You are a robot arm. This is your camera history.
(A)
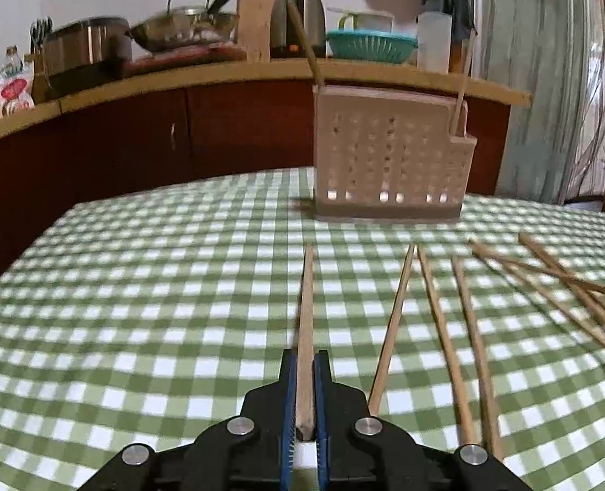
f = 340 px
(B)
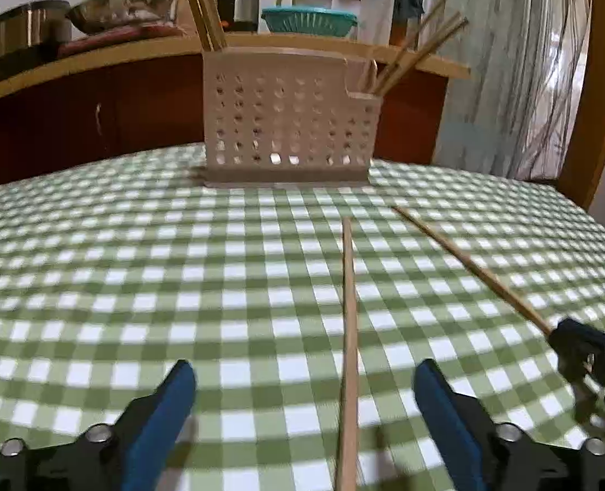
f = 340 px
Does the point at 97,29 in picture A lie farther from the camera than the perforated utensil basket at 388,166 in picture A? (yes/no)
Yes
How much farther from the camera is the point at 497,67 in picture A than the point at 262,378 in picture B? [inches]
43.6 inches
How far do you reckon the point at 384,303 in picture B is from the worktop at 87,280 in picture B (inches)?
8.1 inches
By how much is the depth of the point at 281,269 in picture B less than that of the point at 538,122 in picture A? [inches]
44.1 inches
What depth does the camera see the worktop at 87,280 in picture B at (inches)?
8.0 inches
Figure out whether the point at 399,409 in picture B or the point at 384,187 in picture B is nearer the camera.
The point at 399,409 in picture B
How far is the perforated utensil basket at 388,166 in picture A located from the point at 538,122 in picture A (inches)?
64.3 inches
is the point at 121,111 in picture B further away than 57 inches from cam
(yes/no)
No
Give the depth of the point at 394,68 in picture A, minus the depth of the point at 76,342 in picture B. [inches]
17.4 inches
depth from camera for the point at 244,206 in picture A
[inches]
16.3 inches
